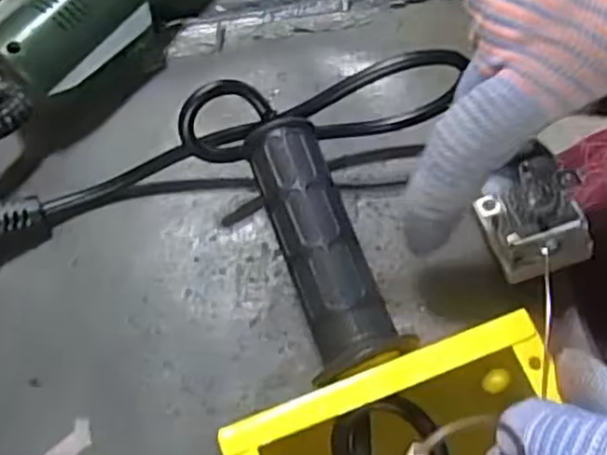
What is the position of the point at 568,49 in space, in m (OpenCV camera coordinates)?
(0.076, -0.051, 0.190)

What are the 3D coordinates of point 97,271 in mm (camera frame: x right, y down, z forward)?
(-81, 17, 273)

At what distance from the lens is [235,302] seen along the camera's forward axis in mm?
264

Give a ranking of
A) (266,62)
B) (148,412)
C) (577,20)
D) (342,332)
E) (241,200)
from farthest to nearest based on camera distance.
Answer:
(266,62), (241,200), (148,412), (342,332), (577,20)

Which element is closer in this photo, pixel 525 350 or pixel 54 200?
pixel 525 350

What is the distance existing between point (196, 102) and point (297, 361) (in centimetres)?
10.0

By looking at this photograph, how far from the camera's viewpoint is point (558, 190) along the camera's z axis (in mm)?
230

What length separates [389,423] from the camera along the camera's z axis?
215mm

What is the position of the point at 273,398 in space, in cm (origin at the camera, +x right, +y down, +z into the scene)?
(-1.0, 5.9, 24.7)

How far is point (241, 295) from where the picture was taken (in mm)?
264

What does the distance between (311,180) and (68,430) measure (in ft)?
0.40

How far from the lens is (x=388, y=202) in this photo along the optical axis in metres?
0.27

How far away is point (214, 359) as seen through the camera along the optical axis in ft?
0.84

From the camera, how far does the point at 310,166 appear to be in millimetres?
236

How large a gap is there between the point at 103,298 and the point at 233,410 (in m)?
0.07

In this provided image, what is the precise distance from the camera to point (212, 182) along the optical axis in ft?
0.93

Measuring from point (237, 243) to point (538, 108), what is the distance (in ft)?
0.42

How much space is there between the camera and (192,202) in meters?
0.28

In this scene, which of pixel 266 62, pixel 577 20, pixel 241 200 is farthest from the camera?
pixel 266 62

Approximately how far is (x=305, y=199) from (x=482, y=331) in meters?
0.07

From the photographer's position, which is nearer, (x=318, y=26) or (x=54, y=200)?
(x=54, y=200)

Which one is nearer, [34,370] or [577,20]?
[577,20]

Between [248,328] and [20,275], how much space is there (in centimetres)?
9.5
